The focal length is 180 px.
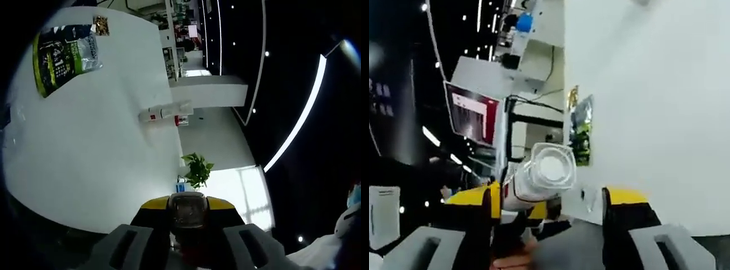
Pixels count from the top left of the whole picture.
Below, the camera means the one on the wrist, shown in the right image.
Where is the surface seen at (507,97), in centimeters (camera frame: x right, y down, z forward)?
(-13.7, -12.2, 56.5)

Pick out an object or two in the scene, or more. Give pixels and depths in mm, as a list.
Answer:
- packet (580, 141): 410 mm
- monitor (473, 116): 680 mm

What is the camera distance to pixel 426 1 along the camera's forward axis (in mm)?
1768

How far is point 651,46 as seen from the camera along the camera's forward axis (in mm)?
213

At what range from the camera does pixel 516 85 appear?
172.60 inches

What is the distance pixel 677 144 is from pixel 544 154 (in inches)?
6.49

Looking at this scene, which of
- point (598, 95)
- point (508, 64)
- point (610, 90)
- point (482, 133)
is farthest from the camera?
point (508, 64)

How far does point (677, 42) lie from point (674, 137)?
0.411ft

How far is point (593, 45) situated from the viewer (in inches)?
16.03

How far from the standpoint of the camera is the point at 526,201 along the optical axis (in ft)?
0.403

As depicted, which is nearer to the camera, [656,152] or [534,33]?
[656,152]

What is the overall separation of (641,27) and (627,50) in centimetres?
5.3

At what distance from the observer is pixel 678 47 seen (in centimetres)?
16.4

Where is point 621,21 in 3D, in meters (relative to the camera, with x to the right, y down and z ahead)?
(0.151, -0.229, 0.288)

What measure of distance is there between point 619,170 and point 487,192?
22.8cm

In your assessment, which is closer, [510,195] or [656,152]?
[510,195]

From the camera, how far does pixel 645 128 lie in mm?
226

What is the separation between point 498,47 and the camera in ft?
16.720
